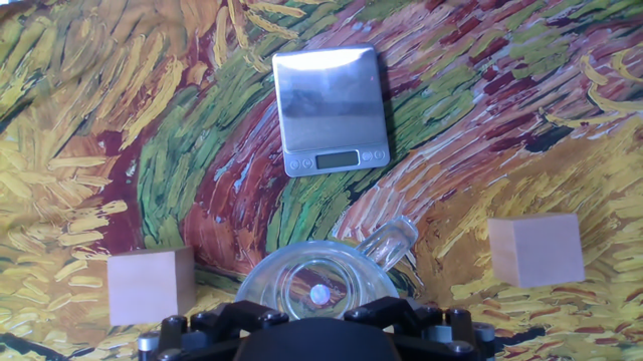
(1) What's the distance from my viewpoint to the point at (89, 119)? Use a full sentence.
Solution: The point at (89, 119) has a depth from the camera of 0.459 metres.
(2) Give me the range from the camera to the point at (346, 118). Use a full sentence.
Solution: The point at (346, 118) is at a depth of 0.453 metres.
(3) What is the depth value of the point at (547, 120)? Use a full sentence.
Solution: The distance from the camera to the point at (547, 120) is 0.468 metres.
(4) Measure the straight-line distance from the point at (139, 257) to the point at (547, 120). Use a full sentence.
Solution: The distance of the point at (139, 257) from the point at (547, 120) is about 0.416 metres.
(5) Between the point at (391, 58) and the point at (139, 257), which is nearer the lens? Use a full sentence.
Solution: When the point at (139, 257) and the point at (391, 58) are compared by distance to the camera, the closer is the point at (139, 257).
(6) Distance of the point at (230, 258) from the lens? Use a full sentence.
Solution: The depth of the point at (230, 258) is 0.451 metres.
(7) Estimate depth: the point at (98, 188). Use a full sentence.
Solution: The photo places the point at (98, 188) at a depth of 0.454 metres.
